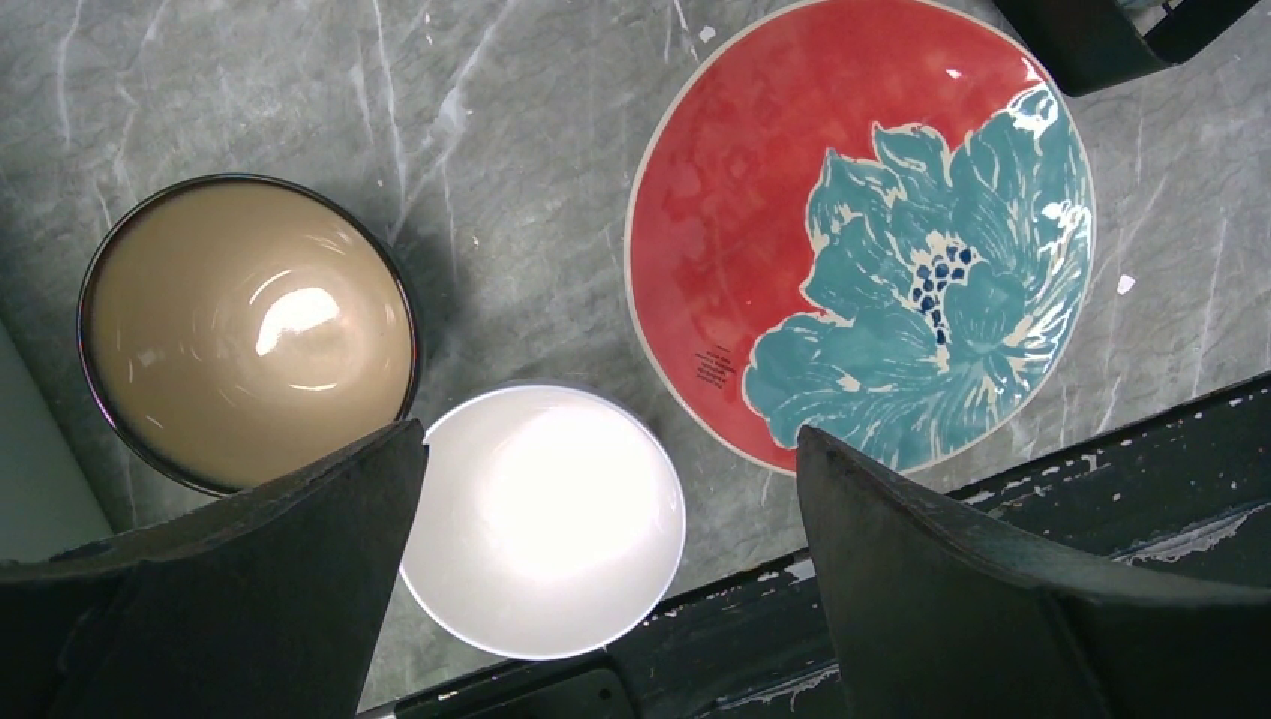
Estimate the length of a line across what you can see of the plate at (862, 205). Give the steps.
Physical size ≈ 21.4 cm
Edges: (625, 236), (1093, 236)
Apparent size = 1093 - 625 = 468 px
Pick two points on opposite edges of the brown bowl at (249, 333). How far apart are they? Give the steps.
Physical size ≈ 12.3 cm
Edges: (94, 393), (386, 255)
Apparent size = √((386 - 94)² + (393 - 255)²) = 323 px
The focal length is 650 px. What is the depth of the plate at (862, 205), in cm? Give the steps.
Distance from the camera = focal length · physical size / apparent size = 650 · 21.4 / 468 = 29.7 cm
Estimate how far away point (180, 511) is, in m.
0.313
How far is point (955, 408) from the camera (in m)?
0.308
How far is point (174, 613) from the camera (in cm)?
6.9
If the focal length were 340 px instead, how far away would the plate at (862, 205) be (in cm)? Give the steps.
Distance from the camera = focal length · physical size / apparent size = 340 · 21.4 / 468 = 15.5 cm
